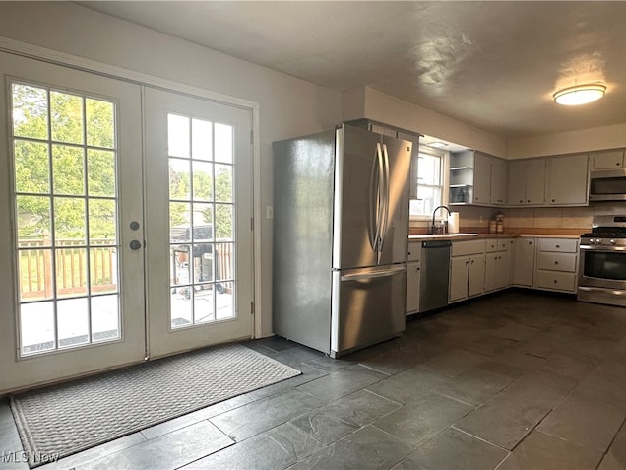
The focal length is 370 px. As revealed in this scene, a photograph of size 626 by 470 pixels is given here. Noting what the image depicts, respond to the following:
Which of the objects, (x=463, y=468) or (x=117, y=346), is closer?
(x=463, y=468)

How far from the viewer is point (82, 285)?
2.46m

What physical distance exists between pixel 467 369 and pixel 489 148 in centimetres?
398

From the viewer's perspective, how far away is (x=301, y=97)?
360 cm

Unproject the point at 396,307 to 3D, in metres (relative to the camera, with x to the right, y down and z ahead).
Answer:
(0.74, 0.65, 3.32)

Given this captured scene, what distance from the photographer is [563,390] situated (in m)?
2.40

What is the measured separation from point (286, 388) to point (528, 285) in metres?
4.79

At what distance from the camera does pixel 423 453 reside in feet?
5.68

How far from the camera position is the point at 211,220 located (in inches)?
120

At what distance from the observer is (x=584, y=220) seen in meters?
5.64

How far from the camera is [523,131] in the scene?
5.50 m

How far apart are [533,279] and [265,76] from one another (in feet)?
16.0

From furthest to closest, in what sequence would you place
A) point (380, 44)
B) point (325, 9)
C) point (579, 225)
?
point (579, 225) → point (380, 44) → point (325, 9)

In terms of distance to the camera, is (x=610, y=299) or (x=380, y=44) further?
(x=610, y=299)

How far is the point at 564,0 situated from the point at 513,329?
2.86 meters

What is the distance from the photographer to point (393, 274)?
10.7ft

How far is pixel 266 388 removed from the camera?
93.4 inches

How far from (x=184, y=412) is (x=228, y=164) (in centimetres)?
189

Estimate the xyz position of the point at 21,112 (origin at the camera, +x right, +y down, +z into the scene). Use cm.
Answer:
(-173, -72, 221)

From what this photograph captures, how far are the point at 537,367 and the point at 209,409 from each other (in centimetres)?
236

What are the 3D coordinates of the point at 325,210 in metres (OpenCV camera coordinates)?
(0.10, -0.19, 2.93)

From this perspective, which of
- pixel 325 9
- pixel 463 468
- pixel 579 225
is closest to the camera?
pixel 463 468
